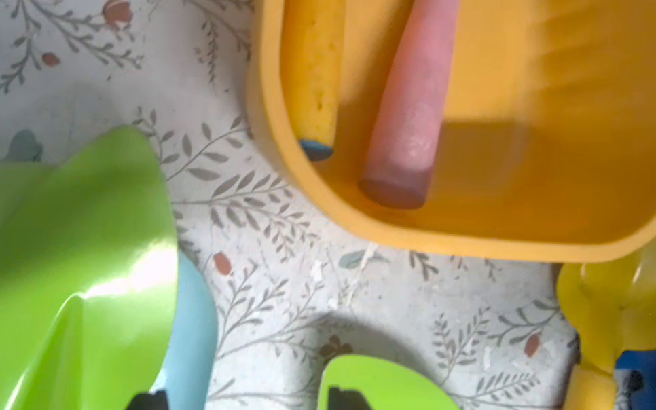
**Question:** If I'm looking through this camera, how far away is the surface at (329, 115)? Answer in centimetres. Use a full sentence.
**Answer:** The distance from the camera to the surface at (329, 115) is 16.5 centimetres.

**Question:** Please tell me whether the surface at (511, 376) or the surface at (320, 330) is farther from the camera. Use a full sentence.
**Answer:** Comparing how far the surface at (511, 376) and the surface at (320, 330) are from the camera, the farther is the surface at (511, 376).

**Question:** Need the closer of the surface at (271, 187) and the surface at (530, 131) to the camera. Use a full sentence.
**Answer:** The nearer to the camera, of the surface at (271, 187) and the surface at (530, 131), is the surface at (271, 187).

**Question:** Now find how far the surface at (627, 133) is from the surface at (271, 187). Answer in centimetres. Use a full sentence.
**Answer:** The 3D distance between the surface at (271, 187) and the surface at (627, 133) comes to 14.1 centimetres.

**Question:** Tell me how far it is between the surface at (386, 272) and the surface at (329, 115). Answer in centimetres. Use a full sentence.
**Answer:** The distance of the surface at (386, 272) from the surface at (329, 115) is about 7.9 centimetres.

